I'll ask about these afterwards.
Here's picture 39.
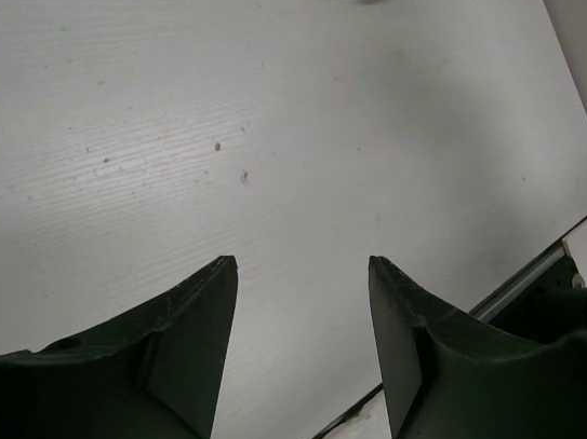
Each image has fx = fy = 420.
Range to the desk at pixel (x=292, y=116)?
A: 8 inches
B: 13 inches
B
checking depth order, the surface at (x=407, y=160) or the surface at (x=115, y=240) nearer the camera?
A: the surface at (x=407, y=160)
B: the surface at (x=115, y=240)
B
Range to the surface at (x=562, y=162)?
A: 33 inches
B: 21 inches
B
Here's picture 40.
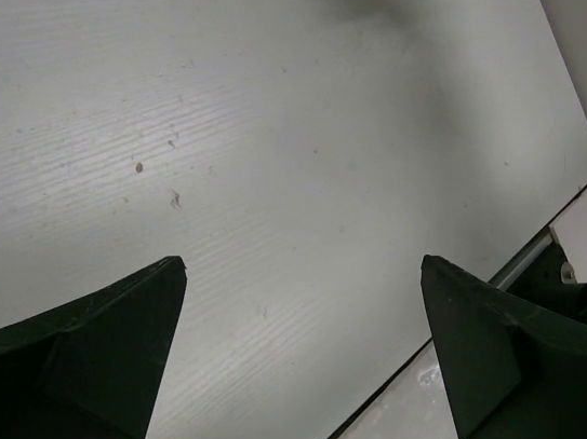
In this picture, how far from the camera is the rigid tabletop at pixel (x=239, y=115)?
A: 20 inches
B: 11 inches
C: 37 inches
B
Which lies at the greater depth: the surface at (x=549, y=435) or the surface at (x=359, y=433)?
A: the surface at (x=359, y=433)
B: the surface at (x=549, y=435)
A
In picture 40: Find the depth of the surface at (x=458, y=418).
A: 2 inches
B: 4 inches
B
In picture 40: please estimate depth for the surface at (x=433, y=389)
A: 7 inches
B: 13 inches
B
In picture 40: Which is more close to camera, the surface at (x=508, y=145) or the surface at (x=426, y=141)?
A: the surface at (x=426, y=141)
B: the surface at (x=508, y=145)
A
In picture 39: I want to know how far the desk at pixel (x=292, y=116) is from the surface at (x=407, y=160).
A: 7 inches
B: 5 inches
B
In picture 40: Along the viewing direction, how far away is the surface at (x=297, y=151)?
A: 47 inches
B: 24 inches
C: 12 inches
C
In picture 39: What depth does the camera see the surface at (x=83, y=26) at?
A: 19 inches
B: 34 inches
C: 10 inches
C
